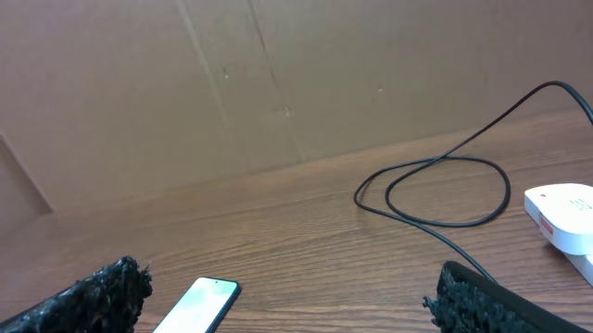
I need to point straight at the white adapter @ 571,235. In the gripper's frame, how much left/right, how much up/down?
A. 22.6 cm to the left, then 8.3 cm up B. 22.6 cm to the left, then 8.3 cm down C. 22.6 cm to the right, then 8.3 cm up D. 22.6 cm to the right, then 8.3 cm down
D
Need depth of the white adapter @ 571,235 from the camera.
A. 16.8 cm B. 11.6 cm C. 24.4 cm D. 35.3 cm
C
